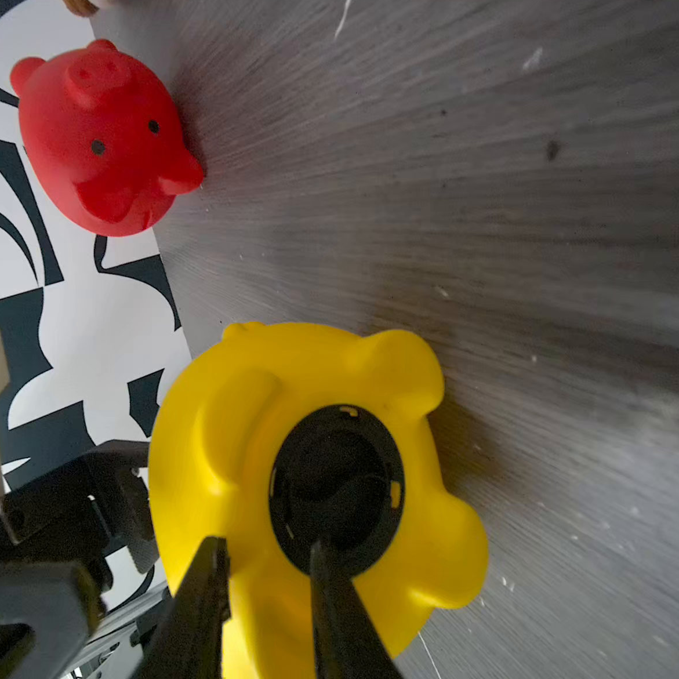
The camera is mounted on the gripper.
Would you say the red pig is left or right of the gripper? left
how much further forward from the gripper tips to the red pig
Use inches. A rough figure will do. 8 inches
